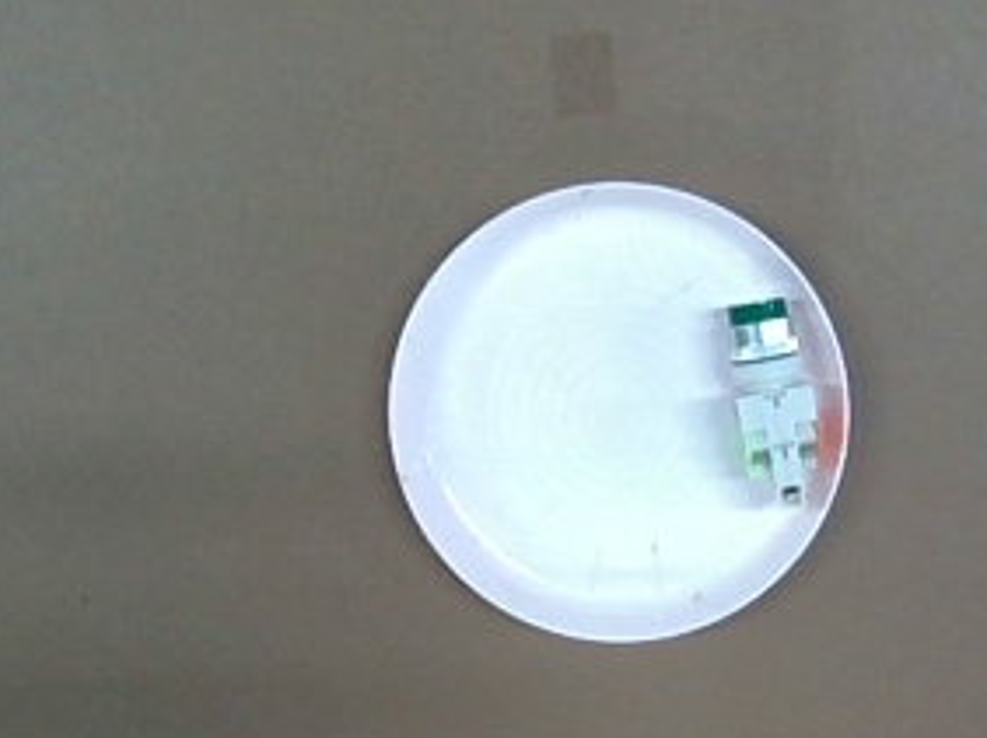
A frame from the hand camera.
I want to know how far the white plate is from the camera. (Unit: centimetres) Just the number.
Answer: 55.8
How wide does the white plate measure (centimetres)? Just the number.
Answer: 18.5
